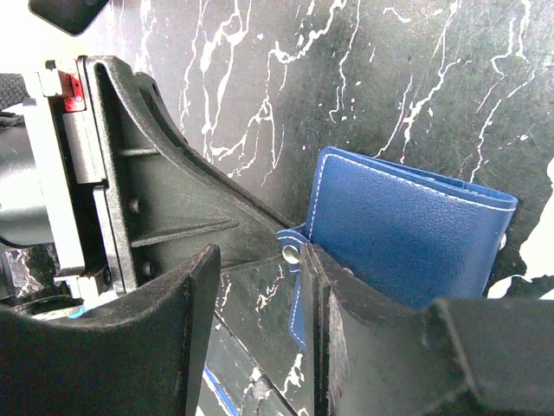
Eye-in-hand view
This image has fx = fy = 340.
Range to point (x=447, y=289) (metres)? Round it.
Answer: 0.12 m
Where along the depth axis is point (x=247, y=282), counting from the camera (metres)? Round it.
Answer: 0.24 m
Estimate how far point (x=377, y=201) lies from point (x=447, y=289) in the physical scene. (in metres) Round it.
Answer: 0.04 m
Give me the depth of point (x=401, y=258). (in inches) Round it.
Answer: 5 in
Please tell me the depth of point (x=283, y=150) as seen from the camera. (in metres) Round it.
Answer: 0.19 m
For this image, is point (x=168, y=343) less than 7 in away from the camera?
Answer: yes
